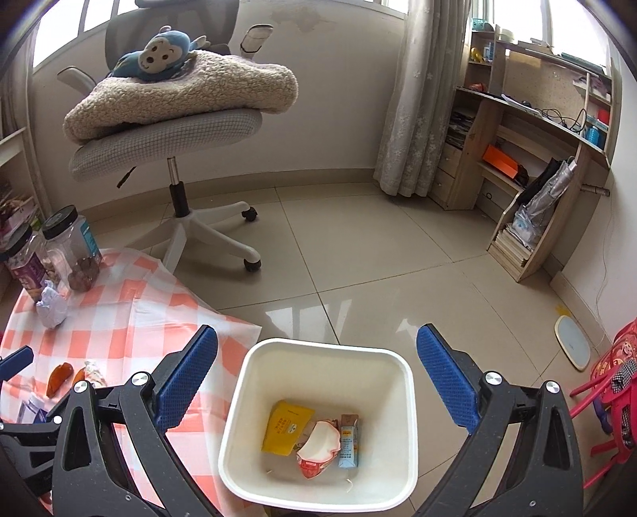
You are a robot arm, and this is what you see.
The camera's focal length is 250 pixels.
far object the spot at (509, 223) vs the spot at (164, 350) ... spot at (509, 223)
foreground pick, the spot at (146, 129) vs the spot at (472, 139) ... spot at (146, 129)
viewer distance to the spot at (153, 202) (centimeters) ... 109.0
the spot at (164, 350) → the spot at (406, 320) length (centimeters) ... 63.7
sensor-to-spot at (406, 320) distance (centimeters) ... 69.4
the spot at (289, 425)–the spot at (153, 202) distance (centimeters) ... 126.3
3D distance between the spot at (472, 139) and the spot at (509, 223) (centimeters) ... 48.4
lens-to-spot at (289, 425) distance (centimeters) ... 38.9
